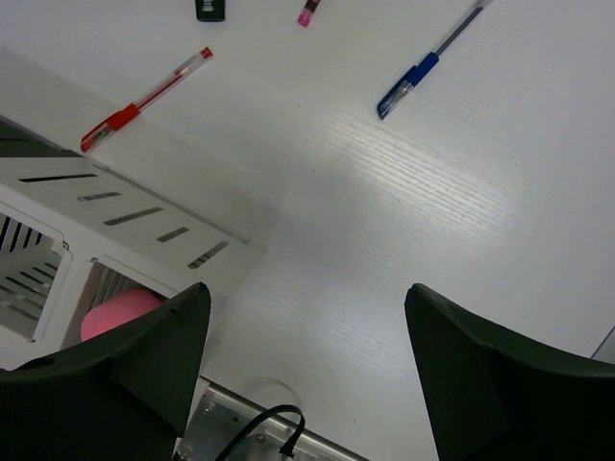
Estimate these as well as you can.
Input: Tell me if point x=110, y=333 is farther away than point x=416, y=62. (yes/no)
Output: No
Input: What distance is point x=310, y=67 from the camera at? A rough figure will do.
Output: 32 centimetres
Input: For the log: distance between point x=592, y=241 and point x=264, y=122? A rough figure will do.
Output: 31 centimetres
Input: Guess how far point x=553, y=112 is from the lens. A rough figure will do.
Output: 31 centimetres
